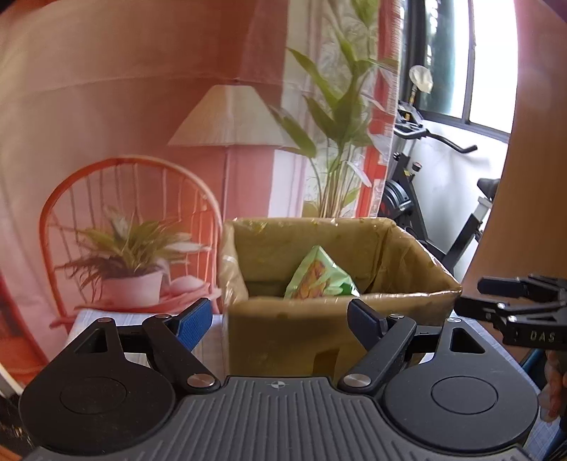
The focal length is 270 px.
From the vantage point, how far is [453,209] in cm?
122.6

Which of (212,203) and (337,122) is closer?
(212,203)

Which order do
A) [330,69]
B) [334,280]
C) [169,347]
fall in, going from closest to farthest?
[169,347]
[334,280]
[330,69]

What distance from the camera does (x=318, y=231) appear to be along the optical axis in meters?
0.421

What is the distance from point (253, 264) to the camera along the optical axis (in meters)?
0.419

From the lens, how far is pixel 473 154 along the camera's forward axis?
1.026 meters

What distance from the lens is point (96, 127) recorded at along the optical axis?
0.337 meters

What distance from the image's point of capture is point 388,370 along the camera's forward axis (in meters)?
0.064

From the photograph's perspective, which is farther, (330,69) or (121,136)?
(330,69)

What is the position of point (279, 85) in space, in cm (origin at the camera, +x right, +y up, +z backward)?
(0.2, 30.8, -46.3)

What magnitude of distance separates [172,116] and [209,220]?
0.225 meters

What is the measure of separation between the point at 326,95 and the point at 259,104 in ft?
0.557

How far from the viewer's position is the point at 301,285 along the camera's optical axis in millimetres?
365

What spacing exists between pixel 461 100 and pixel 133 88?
1.730 meters

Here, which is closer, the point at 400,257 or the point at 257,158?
the point at 400,257

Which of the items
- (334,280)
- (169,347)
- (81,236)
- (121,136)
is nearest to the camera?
(169,347)

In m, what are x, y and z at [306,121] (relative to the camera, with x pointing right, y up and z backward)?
(0.062, 0.260, -0.536)

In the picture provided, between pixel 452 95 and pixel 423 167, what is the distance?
562 millimetres

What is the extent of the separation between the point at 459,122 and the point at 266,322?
64.68 inches

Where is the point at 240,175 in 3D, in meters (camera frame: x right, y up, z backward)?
(-0.076, 0.130, -0.522)

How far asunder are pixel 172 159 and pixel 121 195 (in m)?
0.116

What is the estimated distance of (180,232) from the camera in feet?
1.677

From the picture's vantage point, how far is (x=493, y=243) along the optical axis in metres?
0.505
